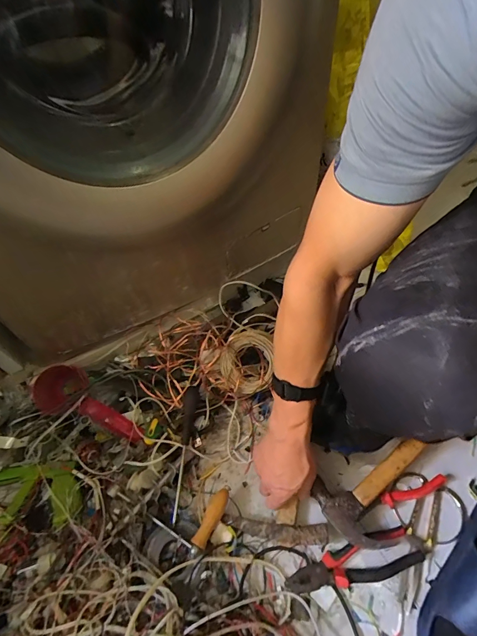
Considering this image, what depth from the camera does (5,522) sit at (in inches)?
21.58

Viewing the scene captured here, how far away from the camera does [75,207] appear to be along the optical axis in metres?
0.442

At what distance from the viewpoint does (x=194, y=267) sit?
0.607 m

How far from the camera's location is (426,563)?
495 millimetres

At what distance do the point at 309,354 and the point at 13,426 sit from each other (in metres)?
0.583

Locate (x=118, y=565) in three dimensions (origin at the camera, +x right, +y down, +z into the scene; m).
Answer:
(-0.179, 0.369, 0.511)

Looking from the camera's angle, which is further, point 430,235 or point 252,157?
point 252,157

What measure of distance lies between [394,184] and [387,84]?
0.223ft

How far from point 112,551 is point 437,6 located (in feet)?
2.262

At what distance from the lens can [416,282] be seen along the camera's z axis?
224 millimetres

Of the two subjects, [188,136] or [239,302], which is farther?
[239,302]

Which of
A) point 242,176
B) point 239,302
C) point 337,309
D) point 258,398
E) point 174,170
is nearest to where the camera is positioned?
point 337,309

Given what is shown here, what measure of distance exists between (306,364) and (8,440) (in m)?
0.534

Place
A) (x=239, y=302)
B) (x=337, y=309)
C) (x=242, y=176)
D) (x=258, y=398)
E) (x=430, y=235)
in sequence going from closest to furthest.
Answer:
(x=430, y=235) < (x=337, y=309) < (x=242, y=176) < (x=258, y=398) < (x=239, y=302)

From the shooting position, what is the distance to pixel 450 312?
20.3 centimetres

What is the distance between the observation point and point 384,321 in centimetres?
21.7

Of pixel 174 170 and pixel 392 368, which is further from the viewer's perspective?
pixel 174 170

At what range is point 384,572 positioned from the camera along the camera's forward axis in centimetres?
49.8

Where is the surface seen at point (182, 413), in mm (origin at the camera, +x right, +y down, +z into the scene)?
(-102, 175, 625)

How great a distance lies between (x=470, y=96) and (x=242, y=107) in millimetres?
318

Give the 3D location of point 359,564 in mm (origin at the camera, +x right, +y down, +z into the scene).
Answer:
(179, 363, 505)

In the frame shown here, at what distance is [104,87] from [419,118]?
2.372ft

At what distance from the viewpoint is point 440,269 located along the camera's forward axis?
0.747 feet
